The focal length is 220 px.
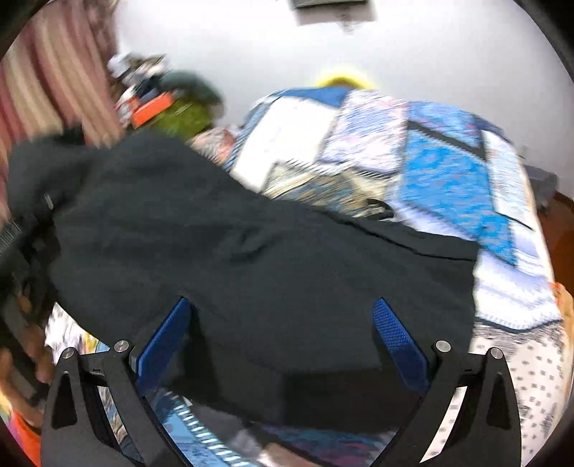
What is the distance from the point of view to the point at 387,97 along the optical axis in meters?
0.443

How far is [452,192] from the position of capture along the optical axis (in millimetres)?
312

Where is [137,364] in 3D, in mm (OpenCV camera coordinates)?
(-52, 45, 57)

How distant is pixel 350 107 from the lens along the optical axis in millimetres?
475

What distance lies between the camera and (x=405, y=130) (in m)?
0.388

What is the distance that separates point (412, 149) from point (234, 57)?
4.273 feet

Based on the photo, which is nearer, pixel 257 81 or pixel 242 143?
pixel 242 143

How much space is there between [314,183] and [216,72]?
4.508 ft

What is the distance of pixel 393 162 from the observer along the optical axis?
376mm

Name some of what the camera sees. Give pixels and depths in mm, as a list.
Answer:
- patchwork bedspread [448,172]: 333 mm

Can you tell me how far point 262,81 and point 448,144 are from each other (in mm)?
1215

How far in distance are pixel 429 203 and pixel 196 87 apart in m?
1.475

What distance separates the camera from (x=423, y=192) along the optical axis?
32.4 cm

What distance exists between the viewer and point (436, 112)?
381 mm

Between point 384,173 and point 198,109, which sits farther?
point 198,109

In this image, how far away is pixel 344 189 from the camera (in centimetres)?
33.9

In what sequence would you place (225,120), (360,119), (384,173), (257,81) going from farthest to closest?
1. (225,120)
2. (257,81)
3. (360,119)
4. (384,173)

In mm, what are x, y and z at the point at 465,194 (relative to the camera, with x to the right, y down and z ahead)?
(343, -82, 302)
